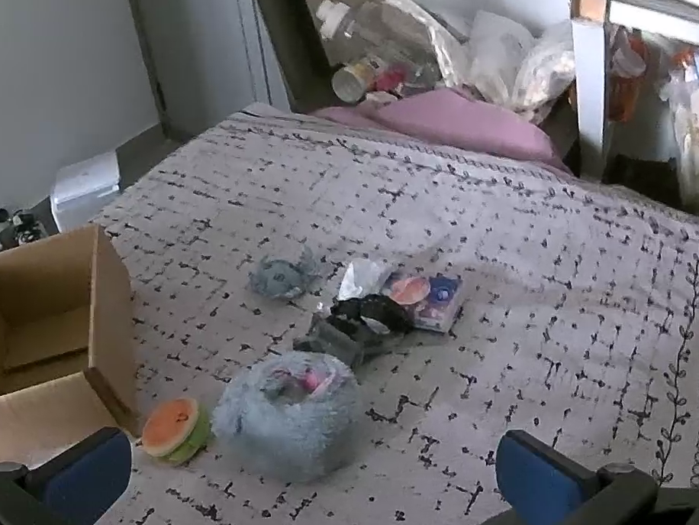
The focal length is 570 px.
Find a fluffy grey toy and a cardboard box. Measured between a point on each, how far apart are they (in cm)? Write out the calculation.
Fluffy grey toy: at (285, 413), depth ≈ 36.0 cm
Cardboard box: at (38, 358), depth ≈ 52.7 cm
Gap across the image ≈ 25.9 cm
Depth gap = 52.7 − 36.0 = 16.7 cm
Straight-line distance = √(gap across the image² + depth gap²) = √(25.9² + 16.7²) = 30.8 cm
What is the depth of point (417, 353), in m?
0.460
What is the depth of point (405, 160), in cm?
68.0
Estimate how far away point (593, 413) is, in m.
0.391
